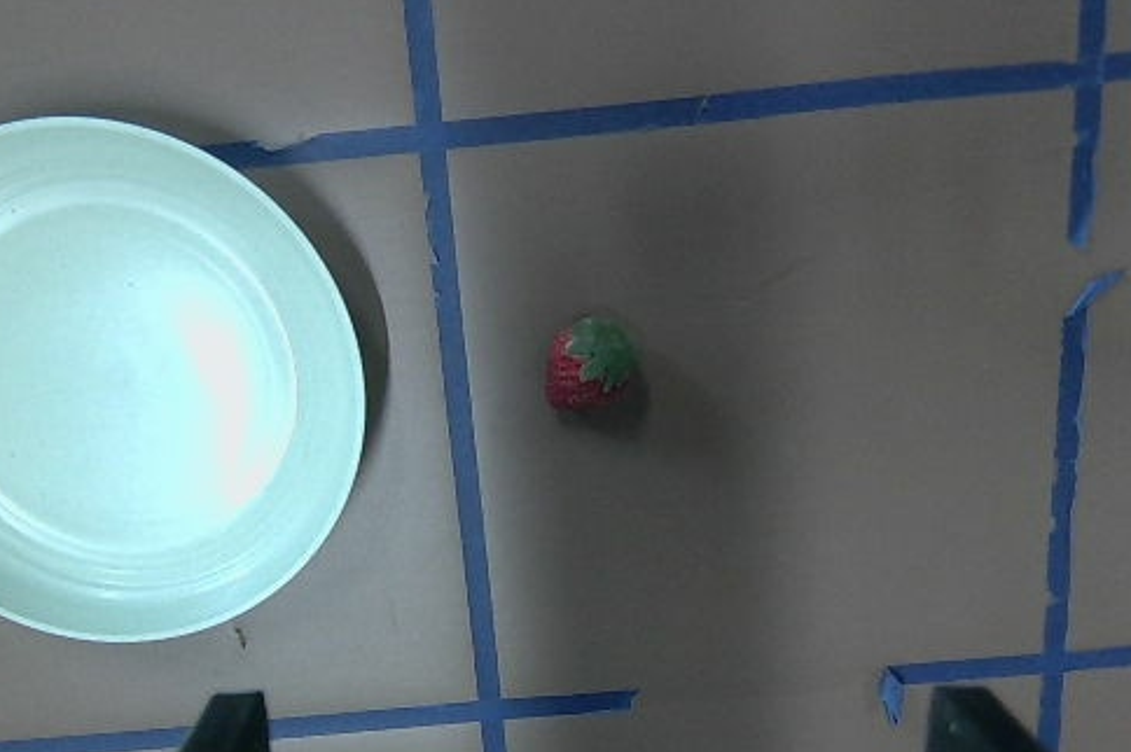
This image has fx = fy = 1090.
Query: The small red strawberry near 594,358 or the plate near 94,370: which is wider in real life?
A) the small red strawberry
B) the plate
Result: B
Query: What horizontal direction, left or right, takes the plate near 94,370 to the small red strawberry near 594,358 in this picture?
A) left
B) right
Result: B
